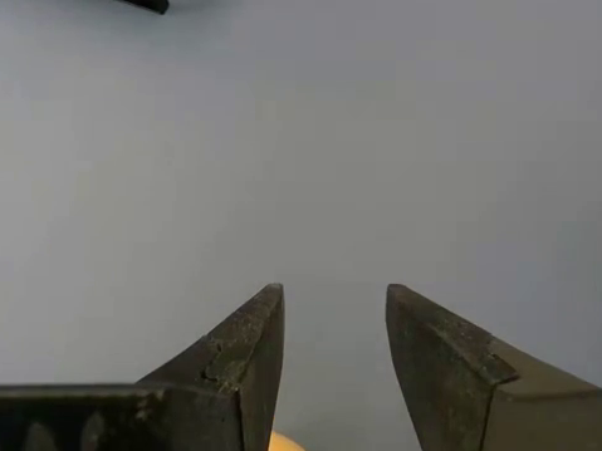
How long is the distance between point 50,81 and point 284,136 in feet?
0.601

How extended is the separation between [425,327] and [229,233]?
7.63 inches

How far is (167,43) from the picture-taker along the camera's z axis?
0.994 ft

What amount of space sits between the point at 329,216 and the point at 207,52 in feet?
0.507

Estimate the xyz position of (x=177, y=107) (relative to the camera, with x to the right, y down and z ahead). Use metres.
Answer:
(-0.087, -0.083, 0.288)

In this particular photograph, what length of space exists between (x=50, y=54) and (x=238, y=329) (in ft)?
1.075

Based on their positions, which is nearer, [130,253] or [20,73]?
[130,253]

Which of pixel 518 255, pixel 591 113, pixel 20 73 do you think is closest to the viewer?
pixel 518 255

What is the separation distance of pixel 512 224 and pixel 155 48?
0.277 m

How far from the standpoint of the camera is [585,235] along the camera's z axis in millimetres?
245

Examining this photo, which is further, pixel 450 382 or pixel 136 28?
pixel 136 28

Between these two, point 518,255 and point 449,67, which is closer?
point 518,255

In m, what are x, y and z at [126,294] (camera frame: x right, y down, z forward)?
(-0.109, 0.043, 0.252)

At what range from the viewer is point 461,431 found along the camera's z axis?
0.220 ft

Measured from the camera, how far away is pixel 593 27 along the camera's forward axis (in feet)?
0.932

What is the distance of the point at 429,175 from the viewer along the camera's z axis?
10.31 inches

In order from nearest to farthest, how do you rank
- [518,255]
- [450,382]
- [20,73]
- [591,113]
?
1. [450,382]
2. [518,255]
3. [591,113]
4. [20,73]

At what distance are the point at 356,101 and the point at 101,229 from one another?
191mm

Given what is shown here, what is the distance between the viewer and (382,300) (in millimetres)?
242

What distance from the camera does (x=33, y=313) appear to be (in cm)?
25.2

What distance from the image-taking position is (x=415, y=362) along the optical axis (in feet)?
0.280

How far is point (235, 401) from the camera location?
2.26 inches

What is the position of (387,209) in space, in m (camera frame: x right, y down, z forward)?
(0.055, -0.010, 0.258)
